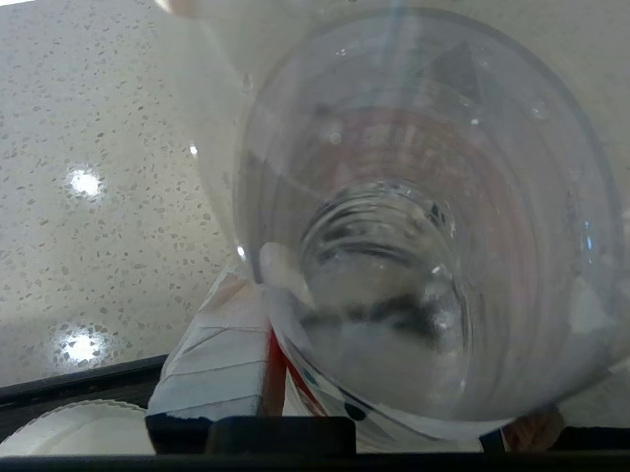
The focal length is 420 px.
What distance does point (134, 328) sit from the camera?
20.6 cm

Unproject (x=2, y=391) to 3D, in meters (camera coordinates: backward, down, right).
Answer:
(-0.194, 0.069, -0.138)

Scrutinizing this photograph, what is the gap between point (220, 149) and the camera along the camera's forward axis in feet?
0.76

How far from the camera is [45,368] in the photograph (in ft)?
0.66

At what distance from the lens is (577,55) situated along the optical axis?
0.736 ft

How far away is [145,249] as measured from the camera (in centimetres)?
21.9

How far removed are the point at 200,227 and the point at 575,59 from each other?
223 millimetres

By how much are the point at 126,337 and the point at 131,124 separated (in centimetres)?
11.9

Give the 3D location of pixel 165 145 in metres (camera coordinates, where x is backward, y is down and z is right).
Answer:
(-0.238, -0.050, -0.082)

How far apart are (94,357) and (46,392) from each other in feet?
0.07

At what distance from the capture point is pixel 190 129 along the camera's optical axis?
0.24m

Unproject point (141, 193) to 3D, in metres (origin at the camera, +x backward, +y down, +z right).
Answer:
(-0.230, -0.023, -0.092)

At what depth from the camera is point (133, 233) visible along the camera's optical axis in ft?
0.73

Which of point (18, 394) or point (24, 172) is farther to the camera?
point (24, 172)

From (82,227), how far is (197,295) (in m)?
0.07

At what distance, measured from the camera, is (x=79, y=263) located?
220 mm

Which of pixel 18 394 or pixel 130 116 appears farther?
pixel 130 116

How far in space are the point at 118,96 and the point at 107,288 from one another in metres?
0.11

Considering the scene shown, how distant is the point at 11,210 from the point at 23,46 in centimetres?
11.1

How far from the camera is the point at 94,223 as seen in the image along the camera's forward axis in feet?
0.74
